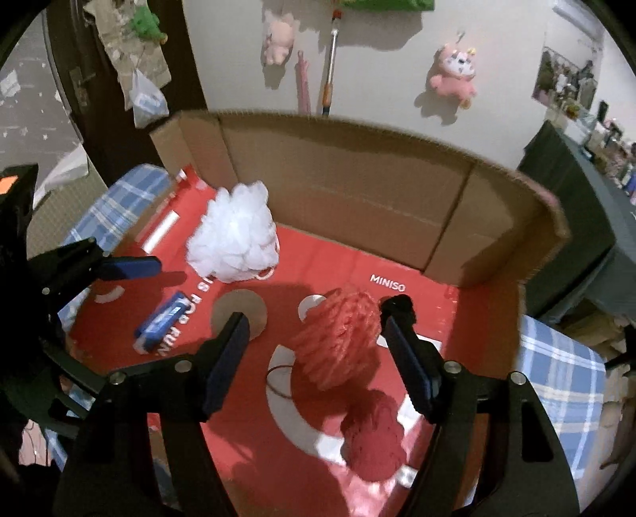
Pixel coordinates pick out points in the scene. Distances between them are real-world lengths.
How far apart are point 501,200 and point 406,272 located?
0.124m

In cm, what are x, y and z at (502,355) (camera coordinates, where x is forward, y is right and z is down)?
(11.6, 12.3, 6.7)

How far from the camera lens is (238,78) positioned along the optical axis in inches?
42.21

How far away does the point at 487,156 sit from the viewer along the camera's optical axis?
2.707 feet

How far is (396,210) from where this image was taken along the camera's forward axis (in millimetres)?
190

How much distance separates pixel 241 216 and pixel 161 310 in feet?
0.424

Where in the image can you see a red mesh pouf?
[340,338]

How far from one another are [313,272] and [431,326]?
126 millimetres

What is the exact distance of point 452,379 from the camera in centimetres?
6.2

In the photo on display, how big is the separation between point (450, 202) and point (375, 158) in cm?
6.4

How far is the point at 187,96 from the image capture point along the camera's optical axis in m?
1.135

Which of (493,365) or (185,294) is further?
(185,294)

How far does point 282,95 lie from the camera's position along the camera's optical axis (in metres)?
1.077

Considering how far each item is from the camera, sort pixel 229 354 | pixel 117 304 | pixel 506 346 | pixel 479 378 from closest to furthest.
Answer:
pixel 479 378 < pixel 229 354 < pixel 506 346 < pixel 117 304

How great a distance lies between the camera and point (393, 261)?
24.1 cm

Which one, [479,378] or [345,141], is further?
[345,141]

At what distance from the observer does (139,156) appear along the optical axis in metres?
1.023

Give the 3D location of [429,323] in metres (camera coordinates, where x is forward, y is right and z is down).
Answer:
(0.206, 0.106, 0.065)
